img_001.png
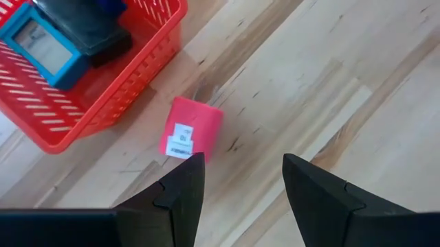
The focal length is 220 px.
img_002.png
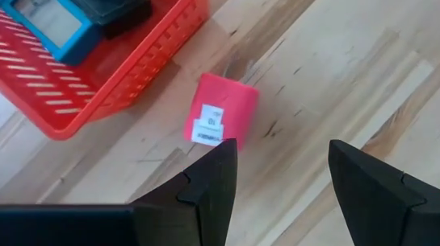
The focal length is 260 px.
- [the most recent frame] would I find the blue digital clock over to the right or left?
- Left.
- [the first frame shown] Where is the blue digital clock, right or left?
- Left.
